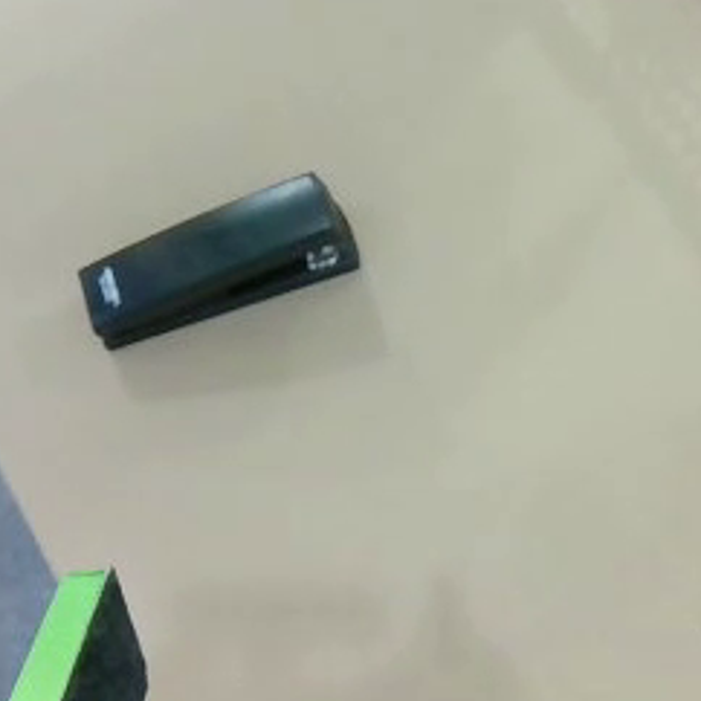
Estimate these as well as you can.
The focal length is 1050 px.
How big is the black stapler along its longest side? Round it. 0.11 m.
